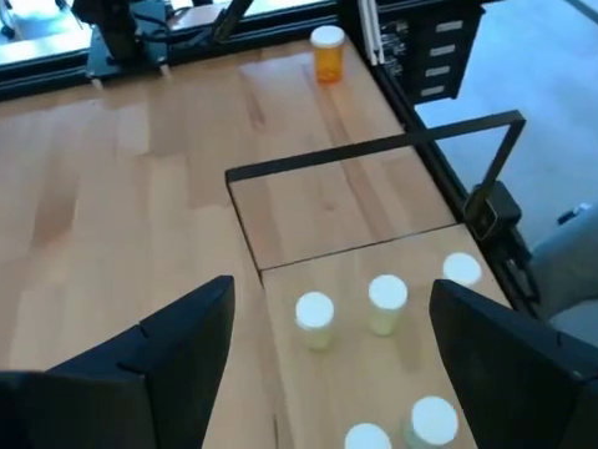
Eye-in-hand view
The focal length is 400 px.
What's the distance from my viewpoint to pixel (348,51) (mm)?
647mm or so.
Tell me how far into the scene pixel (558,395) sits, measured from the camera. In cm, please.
6.2cm or so.
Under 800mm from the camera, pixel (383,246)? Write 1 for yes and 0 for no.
1
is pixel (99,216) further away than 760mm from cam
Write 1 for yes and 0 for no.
0
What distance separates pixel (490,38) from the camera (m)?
2.119m, roughly.
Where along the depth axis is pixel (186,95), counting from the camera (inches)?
Approximately 23.9in.
